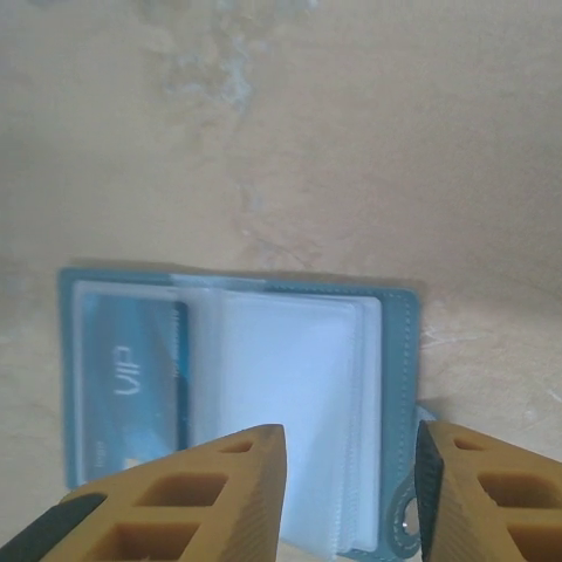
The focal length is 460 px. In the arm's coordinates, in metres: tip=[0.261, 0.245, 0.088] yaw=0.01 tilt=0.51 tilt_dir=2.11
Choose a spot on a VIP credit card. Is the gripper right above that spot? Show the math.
VIP credit card: pixel (134, 344)
Spot straight below the gripper: (410, 368)
Offset right in the image ≈ -0.117 m
Offset up in the image ≈ 0.003 m
Image right, in the arm's axes = (cos(yaw), sin(yaw)) = (cos(0.01), sin(0.01)) = (1.000, 0.010)
Image up, in the arm's axes = (-sin(yaw), cos(yaw)) = (-0.010, 1.000)
Move = offset right × image right + offset up × image up = -0.117 × (1.000, 0.010) + 0.003 × (-0.010, 1.000) = (-0.117, 0.002) m
New position = tip + move = (0.261, 0.245) + (-0.117, 0.002) = (0.144, 0.247) m
Distance to move = √((-0.117)² + 0.002²) = 0.117 m
Lined up (within 0.02 m)? 0.117 ≥ 0.02, so no
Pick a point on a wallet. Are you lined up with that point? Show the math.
Wallet: pixel (178, 362)
Spot straight below the gripper: (410, 368)
Offset right in the image ≈ -0.094 m
Offset up in the image ≈ -0.003 m
Image right, in the arm's axes = (cos(yaw), sin(yaw)) = (cos(0.01), sin(0.01)) = (1.000, 0.010)
Image up, in the arm's axes = (-sin(yaw), cos(yaw)) = (-0.010, 1.000)
Move = offset right × image right + offset up × image up = -0.094 × (1.000, 0.010) + (-0.003) × (-0.010, 1.000) = (-0.094, -0.004) m
New position = tip + move = (0.261, 0.245) + (-0.094, -0.004) = (0.167, 0.241) m
Distance to move = √((-0.094)² + (-0.004)²) = 0.094 m
Lined up (within 0.02 m)? 0.094 ≥ 0.02, so no
